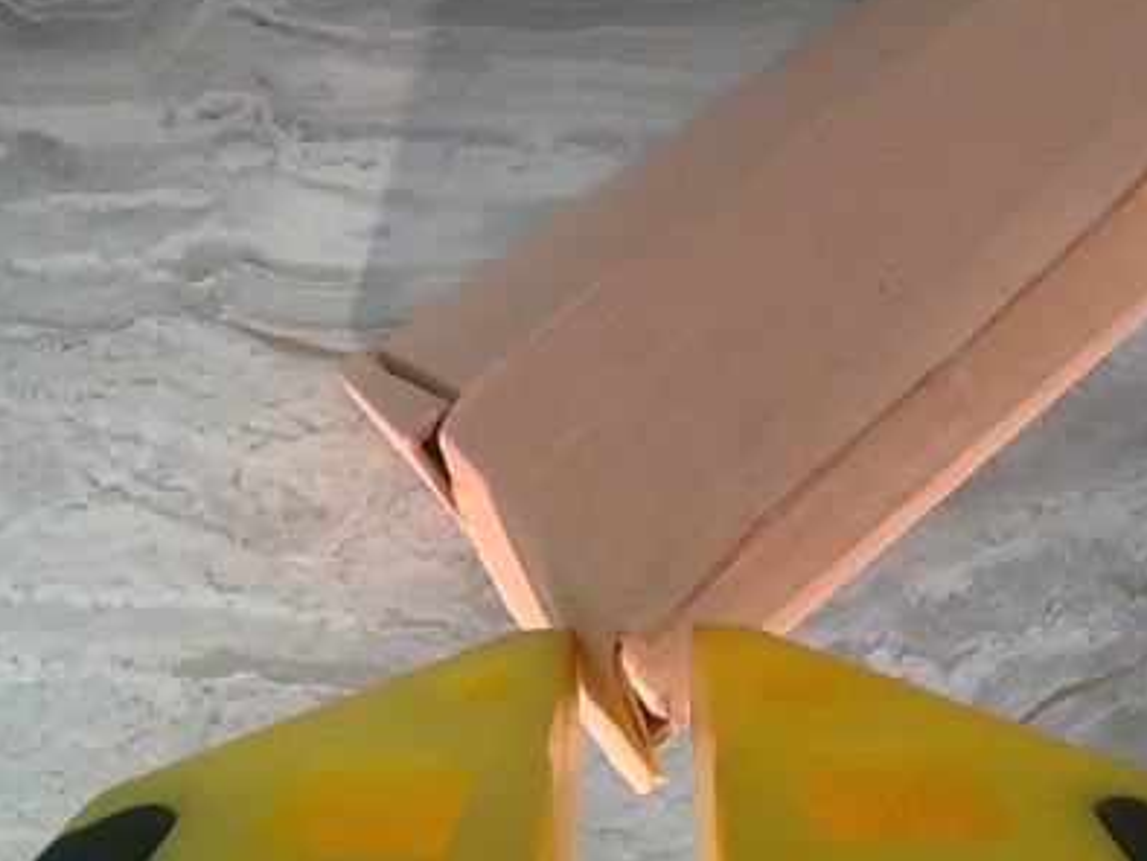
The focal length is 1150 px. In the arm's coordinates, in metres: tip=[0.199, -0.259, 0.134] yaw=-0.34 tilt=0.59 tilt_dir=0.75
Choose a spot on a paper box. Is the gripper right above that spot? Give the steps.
Paper box: at (694, 402)
Where the gripper would land: (607, 668)
Error right in the picture ≈ 0.011 m
Error up in the picture ≈ 0.022 m
Picture right, in the arm's axes = (cos(yaw), sin(yaw)) = (cos(-0.34), sin(-0.34)) = (0.943, -0.333)
Picture up, in the arm's axes = (-sin(yaw), cos(yaw)) = (0.333, 0.943)
Move = error right · picture right + error up · picture up = 0.011 · (0.943, -0.333) + 0.022 · (0.333, 0.943) = (0.018, 0.017) m
Target = tip + move = (0.199, -0.259) + (0.018, 0.017) = (0.217, -0.242) m
Length of the move = √(0.018² + 0.017²) = 0.025 m
Lined up (within 0.02 m)? 0.025 ≥ 0.02, so no
